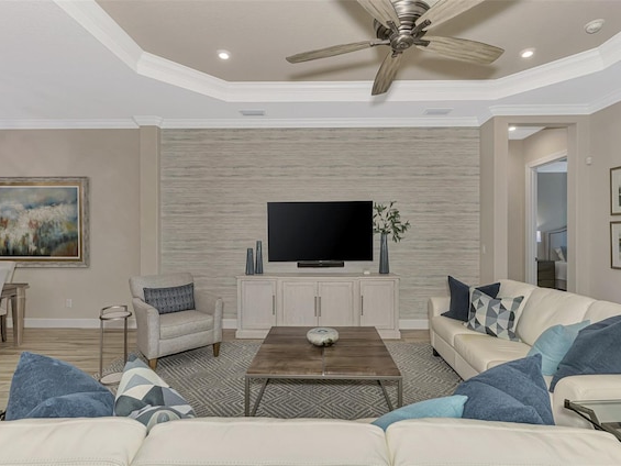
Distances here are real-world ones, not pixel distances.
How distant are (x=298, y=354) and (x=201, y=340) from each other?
1425mm

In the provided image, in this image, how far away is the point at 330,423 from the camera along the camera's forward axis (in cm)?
83

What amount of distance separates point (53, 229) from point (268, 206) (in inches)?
117

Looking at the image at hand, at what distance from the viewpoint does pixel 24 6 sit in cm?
231

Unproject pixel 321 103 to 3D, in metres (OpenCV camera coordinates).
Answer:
(0.13, -1.52, 4.15)

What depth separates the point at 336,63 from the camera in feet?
11.5

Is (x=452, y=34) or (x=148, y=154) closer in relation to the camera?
(x=452, y=34)

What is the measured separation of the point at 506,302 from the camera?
2.96 m

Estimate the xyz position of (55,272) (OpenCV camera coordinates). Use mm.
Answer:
(-3486, 532, 4867)

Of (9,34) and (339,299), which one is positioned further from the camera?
(339,299)

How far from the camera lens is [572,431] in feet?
2.55

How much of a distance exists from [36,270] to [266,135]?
12.0ft

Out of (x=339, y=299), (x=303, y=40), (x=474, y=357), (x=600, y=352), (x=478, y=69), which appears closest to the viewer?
(x=600, y=352)

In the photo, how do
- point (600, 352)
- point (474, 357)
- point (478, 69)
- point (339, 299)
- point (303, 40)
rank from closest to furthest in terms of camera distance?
point (600, 352), point (474, 357), point (303, 40), point (478, 69), point (339, 299)

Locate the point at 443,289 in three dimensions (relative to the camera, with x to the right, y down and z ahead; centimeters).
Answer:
(181, 77, 480)

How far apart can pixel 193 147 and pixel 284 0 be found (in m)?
2.76

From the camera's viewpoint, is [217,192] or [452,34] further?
[217,192]

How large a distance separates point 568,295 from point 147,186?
4720 millimetres

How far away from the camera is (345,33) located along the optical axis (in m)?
2.98

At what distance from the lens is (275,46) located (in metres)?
3.20

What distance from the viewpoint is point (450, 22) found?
9.27 ft

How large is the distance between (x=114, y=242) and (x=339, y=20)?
3999mm

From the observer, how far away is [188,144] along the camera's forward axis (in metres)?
4.87
